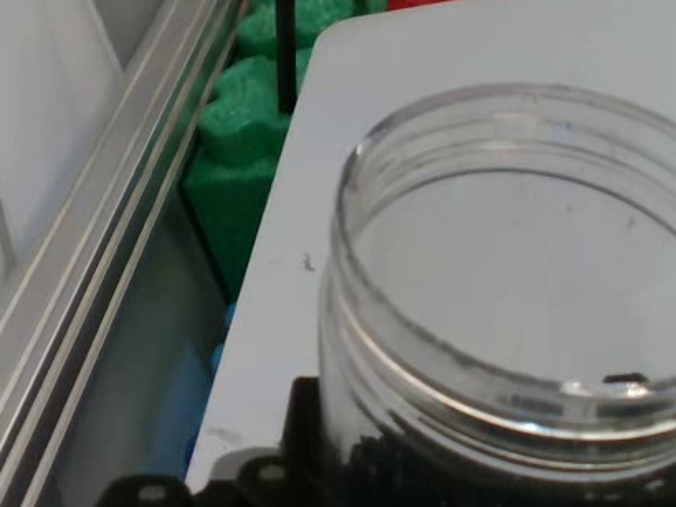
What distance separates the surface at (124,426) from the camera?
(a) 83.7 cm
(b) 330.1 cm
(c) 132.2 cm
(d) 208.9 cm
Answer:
a
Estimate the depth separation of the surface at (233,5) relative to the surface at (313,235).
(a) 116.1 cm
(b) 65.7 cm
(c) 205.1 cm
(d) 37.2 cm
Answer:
d
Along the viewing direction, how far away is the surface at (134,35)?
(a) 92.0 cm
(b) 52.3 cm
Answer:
a
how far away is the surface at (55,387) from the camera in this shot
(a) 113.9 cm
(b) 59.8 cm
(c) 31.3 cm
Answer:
b
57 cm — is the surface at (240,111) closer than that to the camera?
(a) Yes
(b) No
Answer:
b
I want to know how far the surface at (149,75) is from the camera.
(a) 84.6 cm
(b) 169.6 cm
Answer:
a
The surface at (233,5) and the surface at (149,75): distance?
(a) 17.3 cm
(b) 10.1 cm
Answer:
a
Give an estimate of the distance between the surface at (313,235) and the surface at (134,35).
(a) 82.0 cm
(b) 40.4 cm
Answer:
b
